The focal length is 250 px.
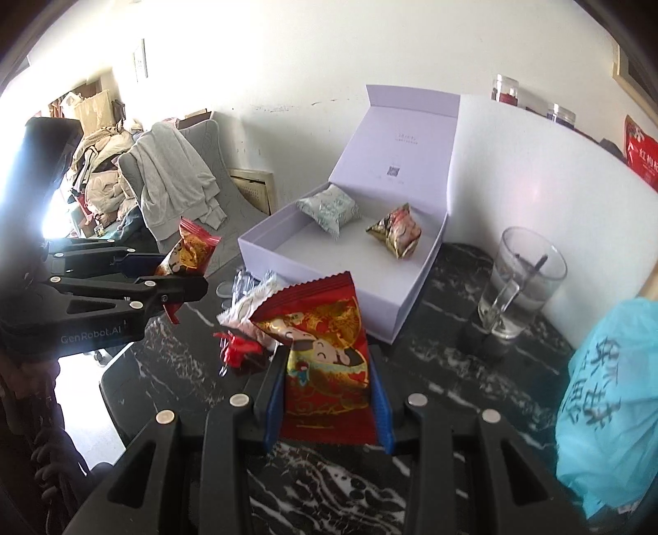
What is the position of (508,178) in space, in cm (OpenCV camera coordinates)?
(25.5, -14.9, 26.4)

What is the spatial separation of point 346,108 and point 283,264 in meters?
0.572

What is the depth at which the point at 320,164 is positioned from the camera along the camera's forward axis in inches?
30.23

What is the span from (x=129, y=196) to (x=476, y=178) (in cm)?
205.2

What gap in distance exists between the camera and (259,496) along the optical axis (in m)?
0.153

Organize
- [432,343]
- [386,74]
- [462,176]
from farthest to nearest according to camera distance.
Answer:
[386,74] > [462,176] > [432,343]

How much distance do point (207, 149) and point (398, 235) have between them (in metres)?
0.902

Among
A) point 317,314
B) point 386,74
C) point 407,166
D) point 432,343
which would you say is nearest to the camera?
point 317,314

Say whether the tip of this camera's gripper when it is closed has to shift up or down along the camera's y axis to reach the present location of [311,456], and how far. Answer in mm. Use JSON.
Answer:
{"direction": "down", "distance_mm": 112}

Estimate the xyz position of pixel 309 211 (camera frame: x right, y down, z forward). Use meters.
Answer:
(-0.027, -0.115, 0.387)

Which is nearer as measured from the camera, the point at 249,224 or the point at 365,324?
the point at 365,324

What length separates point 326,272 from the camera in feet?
1.134

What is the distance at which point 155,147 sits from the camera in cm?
65.2

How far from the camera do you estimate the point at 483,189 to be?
31.0 cm

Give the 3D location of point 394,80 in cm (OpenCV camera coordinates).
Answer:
(16.8, -50.8, 46.1)

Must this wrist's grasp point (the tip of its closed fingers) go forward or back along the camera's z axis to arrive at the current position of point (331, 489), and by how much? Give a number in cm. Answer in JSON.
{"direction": "forward", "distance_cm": 3.1}

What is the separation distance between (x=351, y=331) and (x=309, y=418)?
4.2 centimetres

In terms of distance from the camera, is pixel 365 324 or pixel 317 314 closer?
pixel 317 314

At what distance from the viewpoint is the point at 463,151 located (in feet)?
0.993

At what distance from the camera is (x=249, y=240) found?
1.087 ft

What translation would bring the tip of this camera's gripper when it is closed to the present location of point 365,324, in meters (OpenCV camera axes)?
(0.040, 0.006, 0.136)

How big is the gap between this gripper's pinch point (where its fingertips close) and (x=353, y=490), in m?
0.138

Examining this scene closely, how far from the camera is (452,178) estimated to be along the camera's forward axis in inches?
13.06

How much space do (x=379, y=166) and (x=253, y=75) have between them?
0.710m

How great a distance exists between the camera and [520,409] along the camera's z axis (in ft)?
0.605

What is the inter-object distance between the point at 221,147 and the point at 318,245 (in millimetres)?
987

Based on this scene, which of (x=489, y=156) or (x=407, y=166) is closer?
(x=489, y=156)
